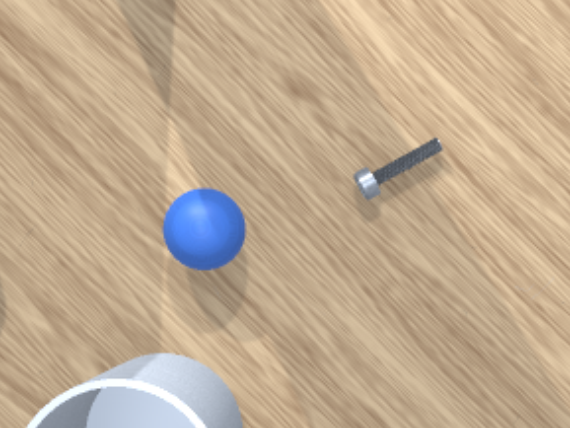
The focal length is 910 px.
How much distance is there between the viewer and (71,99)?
0.468 m

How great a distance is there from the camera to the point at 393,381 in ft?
1.491

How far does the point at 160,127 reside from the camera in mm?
466

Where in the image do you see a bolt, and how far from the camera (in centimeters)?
(393, 168), 45.1 centimeters

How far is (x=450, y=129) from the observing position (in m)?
0.462

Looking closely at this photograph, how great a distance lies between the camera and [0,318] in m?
0.461

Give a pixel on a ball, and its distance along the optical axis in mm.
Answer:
(204, 229), 422 mm

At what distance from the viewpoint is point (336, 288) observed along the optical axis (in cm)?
45.8
